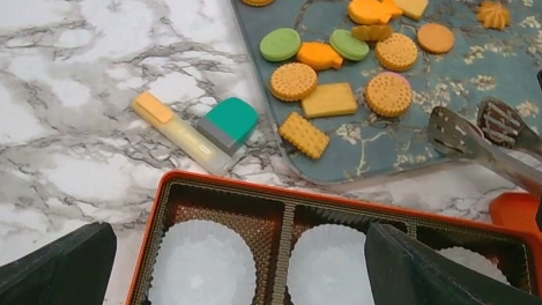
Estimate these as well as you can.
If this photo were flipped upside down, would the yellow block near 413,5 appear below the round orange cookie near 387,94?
yes

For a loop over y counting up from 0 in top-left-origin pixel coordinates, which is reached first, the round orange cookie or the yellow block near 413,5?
the yellow block

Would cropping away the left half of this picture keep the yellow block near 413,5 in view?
yes

